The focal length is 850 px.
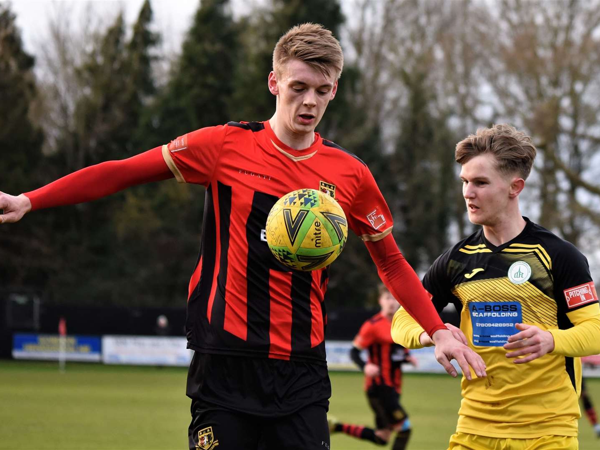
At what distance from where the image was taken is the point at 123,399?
15564 mm

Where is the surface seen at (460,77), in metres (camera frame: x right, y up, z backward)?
(5.85, 5.36, -30.96)

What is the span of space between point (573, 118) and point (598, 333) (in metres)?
24.7

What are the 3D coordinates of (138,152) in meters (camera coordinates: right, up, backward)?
(-6.69, 3.00, -35.06)

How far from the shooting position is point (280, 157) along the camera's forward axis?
3.86 metres

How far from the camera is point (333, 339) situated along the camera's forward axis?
76.2ft

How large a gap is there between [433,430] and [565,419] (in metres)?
8.47

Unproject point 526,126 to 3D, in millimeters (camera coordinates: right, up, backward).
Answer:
(7260, 3167, -27249)

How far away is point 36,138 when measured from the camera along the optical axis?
32.4 meters

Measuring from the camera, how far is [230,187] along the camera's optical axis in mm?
3810

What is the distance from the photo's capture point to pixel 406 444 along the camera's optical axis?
927 centimetres

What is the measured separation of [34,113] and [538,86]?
1955 centimetres

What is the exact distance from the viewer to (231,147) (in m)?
3.86

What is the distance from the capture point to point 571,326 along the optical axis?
4.18m

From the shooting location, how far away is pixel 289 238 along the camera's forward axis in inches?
137

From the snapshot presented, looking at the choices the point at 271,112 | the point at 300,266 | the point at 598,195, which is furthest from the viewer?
the point at 271,112

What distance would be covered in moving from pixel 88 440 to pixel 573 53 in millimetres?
21280

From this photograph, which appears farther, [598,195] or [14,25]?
[14,25]

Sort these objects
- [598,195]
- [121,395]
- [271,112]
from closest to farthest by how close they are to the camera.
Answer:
[121,395] → [598,195] → [271,112]

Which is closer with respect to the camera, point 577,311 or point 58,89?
point 577,311

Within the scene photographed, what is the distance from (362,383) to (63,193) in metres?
17.8

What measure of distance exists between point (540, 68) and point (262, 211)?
988 inches

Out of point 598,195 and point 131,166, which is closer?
point 131,166
